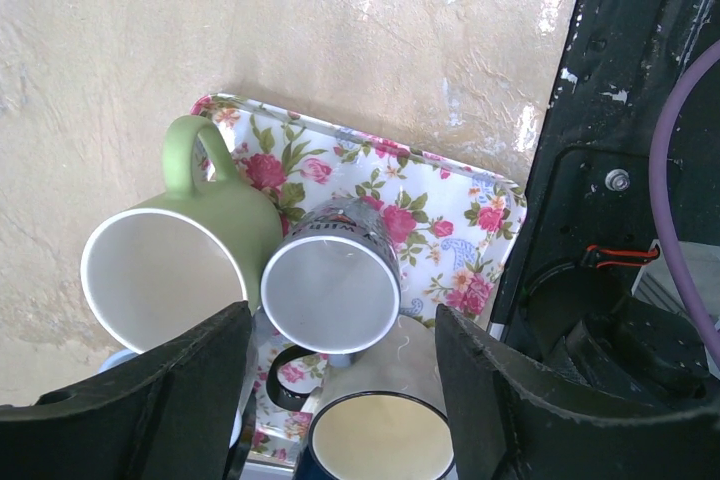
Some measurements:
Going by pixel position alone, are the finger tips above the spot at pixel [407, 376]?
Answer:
Yes
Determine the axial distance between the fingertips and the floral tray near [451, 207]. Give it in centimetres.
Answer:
About 11.8 cm
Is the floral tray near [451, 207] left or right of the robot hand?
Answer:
Right
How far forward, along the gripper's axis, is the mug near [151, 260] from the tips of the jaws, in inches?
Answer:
About 2.3 in
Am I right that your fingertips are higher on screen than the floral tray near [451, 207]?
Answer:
No
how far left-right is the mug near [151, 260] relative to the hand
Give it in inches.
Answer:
3.9 in to the left
